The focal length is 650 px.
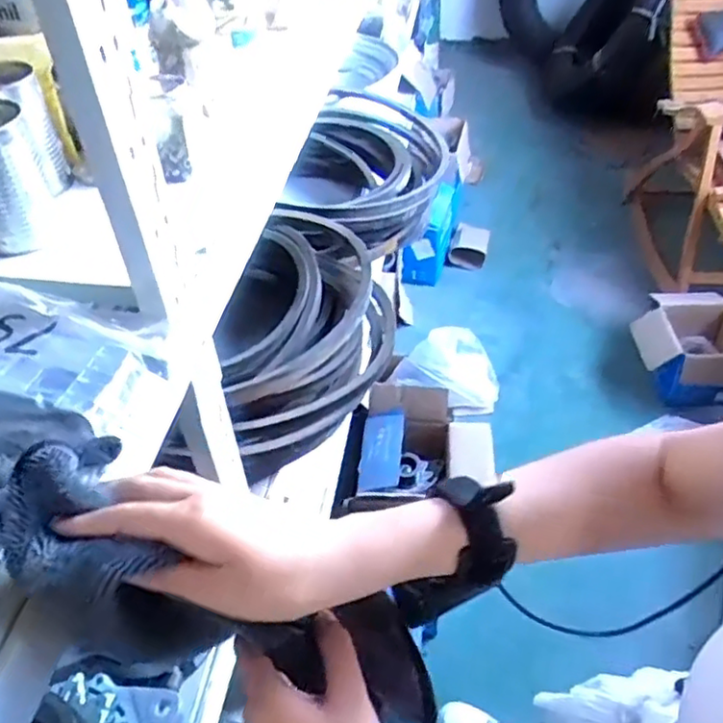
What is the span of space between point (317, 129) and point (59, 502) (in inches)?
44.63

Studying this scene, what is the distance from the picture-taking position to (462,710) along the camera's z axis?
124.8 cm

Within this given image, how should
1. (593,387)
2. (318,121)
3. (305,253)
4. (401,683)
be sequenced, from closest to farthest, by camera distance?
1. (401,683)
2. (305,253)
3. (318,121)
4. (593,387)

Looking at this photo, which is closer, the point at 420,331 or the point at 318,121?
the point at 318,121

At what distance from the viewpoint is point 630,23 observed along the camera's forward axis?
241.5 centimetres

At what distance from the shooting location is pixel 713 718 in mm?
254

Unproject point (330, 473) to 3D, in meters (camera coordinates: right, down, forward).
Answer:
(-0.057, 0.205, 1.194)

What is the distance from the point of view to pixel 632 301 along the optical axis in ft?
6.932

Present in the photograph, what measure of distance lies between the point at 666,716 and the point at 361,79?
57.78 inches

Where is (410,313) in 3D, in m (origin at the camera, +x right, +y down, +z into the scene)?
(0.161, -0.158, 2.160)

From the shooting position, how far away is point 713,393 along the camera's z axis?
1757mm

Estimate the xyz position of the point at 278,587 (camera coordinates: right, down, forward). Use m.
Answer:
(-0.041, 0.111, 0.320)

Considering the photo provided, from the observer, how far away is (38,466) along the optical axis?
329mm

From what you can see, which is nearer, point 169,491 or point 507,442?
point 169,491

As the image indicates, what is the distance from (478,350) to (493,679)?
29.34 inches

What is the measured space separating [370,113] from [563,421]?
103.9 centimetres

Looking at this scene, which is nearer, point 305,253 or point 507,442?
point 305,253

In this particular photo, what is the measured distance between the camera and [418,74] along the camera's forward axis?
2291 mm

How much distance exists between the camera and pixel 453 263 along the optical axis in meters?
2.294

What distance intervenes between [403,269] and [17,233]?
1.691 metres

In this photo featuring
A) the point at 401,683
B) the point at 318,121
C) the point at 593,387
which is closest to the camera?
the point at 401,683

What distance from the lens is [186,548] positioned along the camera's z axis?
12.54 inches

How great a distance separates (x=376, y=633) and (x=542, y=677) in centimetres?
99.3
